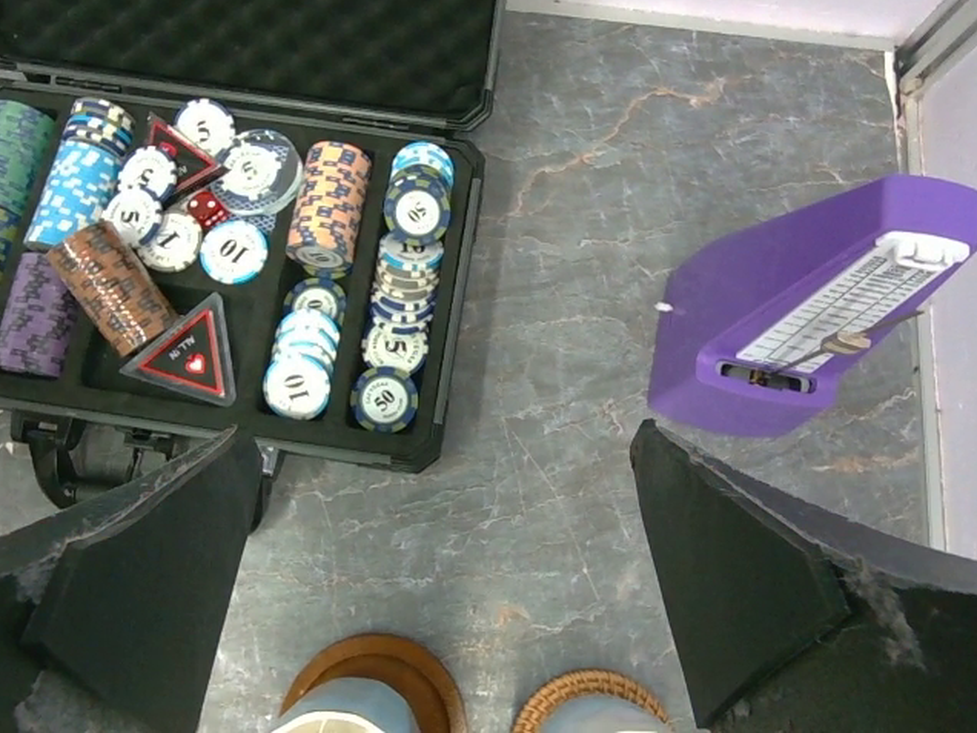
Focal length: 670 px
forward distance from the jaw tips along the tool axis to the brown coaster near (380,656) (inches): 1.2
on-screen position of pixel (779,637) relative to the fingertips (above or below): below
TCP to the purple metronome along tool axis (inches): 5.3
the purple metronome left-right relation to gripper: right
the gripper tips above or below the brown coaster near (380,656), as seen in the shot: above
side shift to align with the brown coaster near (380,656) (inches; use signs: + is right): -1.6
